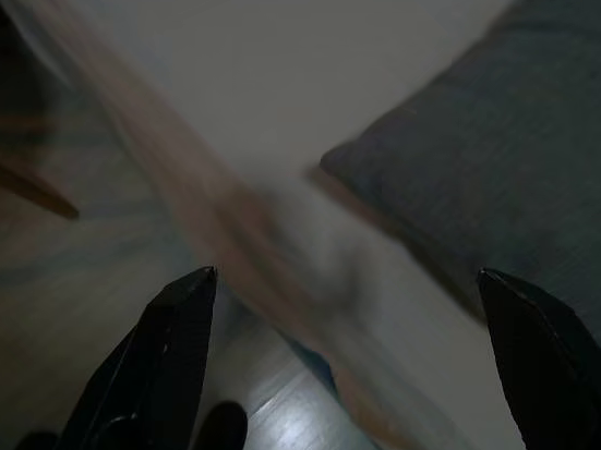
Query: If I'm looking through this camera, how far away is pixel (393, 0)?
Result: approx. 38.2 cm
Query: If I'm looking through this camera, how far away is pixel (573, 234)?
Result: approx. 20.4 cm
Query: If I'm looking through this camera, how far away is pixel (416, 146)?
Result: approx. 23.7 cm
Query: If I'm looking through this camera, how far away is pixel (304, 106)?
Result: approx. 34.4 cm
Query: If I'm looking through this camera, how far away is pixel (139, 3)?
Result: approx. 38.2 cm
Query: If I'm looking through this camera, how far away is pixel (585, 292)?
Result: approx. 19.6 cm
